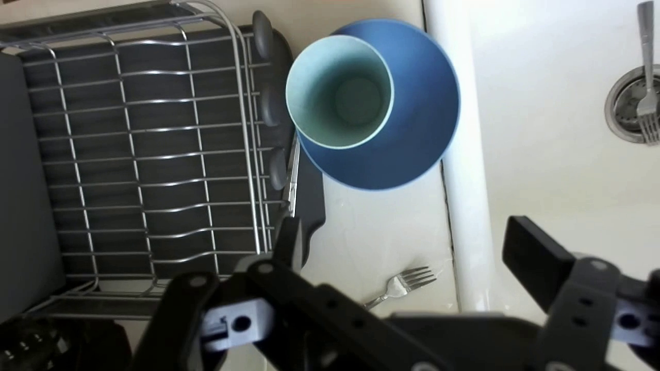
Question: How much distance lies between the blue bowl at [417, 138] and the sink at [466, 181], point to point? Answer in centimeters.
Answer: 7.3

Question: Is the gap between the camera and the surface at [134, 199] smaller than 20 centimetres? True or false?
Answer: false

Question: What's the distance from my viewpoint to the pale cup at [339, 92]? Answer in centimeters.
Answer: 44.4

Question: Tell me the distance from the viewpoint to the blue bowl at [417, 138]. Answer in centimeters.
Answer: 43.0

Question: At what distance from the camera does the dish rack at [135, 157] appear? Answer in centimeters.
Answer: 46.6

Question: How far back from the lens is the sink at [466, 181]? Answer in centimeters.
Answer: 43.0

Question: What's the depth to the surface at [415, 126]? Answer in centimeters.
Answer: 43.7

